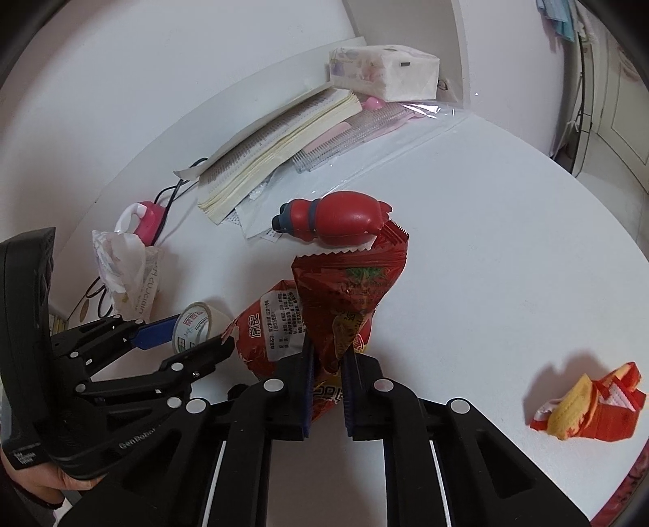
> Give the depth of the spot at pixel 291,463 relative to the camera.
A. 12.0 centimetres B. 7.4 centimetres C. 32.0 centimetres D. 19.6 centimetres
A
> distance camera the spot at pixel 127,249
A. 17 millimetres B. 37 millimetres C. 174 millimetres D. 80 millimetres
C
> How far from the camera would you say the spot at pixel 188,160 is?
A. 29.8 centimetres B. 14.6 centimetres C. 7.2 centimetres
A
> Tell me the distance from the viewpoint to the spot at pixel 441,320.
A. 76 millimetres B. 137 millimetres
B
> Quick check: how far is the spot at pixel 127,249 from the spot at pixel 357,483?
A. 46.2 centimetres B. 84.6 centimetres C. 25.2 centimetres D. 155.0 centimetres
C
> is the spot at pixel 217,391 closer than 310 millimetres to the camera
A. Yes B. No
A
